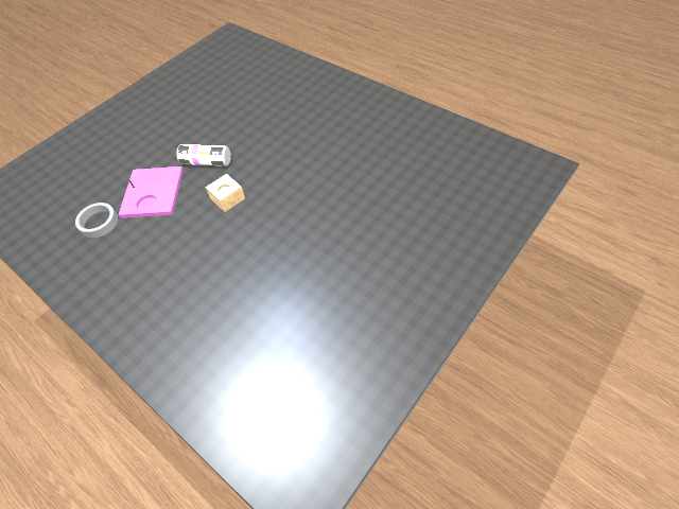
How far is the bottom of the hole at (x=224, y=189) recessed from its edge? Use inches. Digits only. 0.3
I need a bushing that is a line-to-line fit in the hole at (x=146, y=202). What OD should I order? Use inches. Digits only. 2.1
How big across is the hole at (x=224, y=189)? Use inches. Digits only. 1.3
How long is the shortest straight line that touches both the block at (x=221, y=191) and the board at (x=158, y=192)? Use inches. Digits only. 3.6
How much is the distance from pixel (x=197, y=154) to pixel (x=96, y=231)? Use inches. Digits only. 12.5
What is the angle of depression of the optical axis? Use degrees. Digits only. 55
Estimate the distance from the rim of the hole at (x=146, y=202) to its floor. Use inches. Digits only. 0.4
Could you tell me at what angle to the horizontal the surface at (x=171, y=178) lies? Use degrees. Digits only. 0
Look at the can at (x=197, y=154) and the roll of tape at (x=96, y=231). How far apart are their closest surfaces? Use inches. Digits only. 8.2
